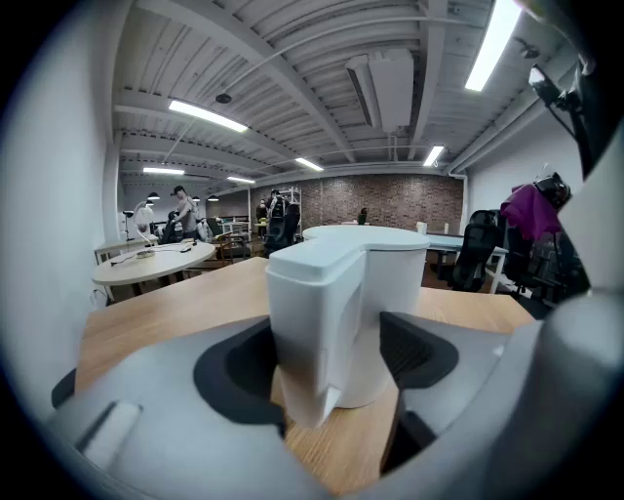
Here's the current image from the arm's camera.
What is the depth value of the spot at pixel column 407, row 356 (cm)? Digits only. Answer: 5.7
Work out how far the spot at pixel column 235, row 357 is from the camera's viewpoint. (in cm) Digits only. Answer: 4.8
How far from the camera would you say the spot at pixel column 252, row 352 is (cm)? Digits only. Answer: 5.6
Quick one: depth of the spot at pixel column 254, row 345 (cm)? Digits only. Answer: 5.8
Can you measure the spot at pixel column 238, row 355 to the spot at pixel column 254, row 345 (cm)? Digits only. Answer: 1.0
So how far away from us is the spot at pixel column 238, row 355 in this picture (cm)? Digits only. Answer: 5.0
